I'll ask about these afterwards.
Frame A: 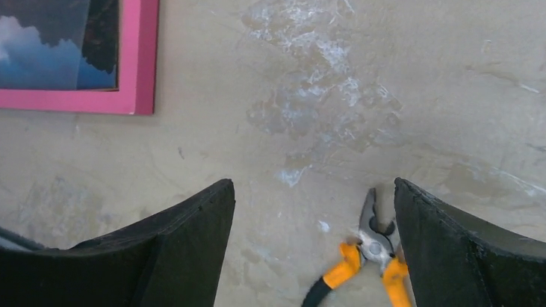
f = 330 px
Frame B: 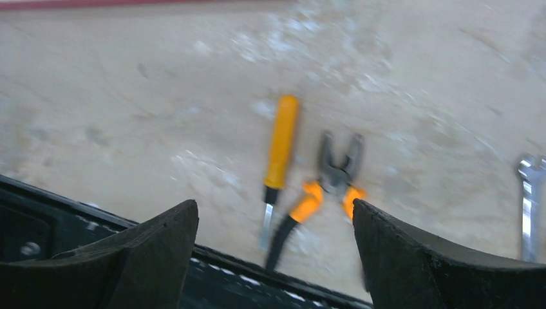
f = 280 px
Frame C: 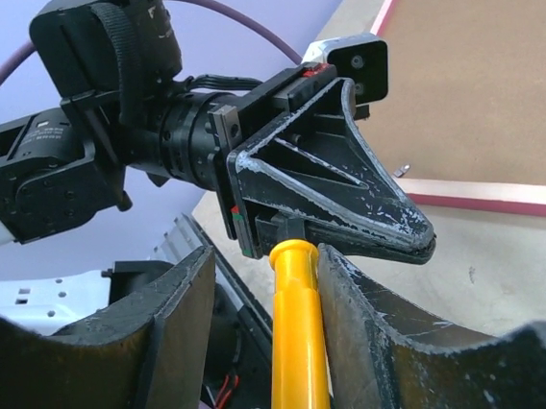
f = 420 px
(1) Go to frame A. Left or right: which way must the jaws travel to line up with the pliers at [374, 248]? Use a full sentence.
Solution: With the gripper as reference, the pliers at [374, 248] sits to the right.
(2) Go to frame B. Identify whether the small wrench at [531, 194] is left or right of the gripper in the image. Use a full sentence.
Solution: To grasp the small wrench at [531, 194], the jaws have to slide right.
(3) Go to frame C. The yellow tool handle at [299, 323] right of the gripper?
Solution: yes
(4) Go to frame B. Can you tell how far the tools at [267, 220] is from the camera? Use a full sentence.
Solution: In camera coordinates, the tools at [267, 220] has a depth of 248 mm.
